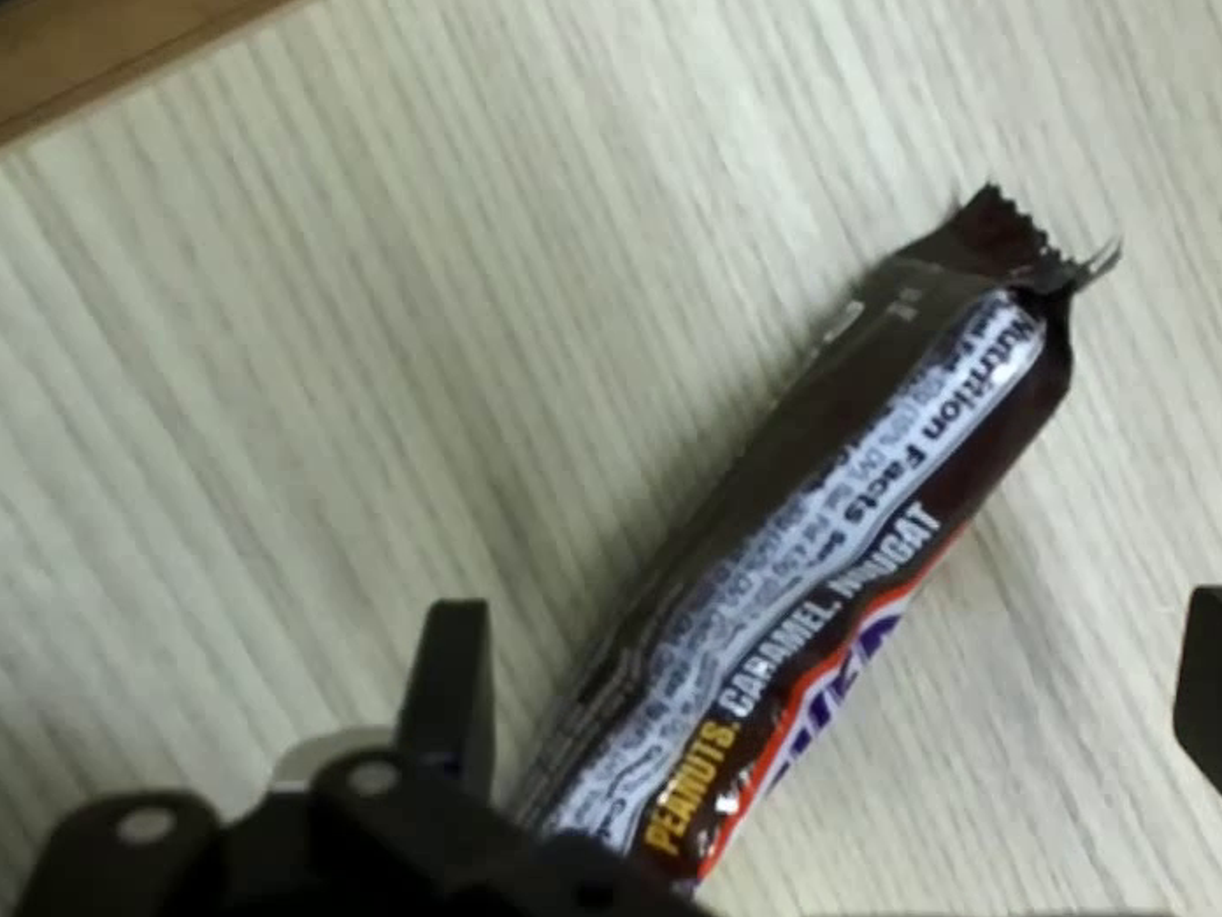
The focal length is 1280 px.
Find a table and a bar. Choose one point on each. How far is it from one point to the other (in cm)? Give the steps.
Table: at (41, 441), depth ≈ 17.3 cm
Bar: at (803, 555), depth ≈ 16.0 cm
Difference in the image plane ≈ 10.2 cm
Depth difference = 17.3 - 16.0 = 1.3 cm
Distance = sqrt(difference in the image plane^2 + depth difference^2) = sqrt(10.2^2 + 1.3^2) = 10.3 cm
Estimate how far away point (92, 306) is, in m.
0.170
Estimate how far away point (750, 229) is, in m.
0.178
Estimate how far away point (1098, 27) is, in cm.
17.8
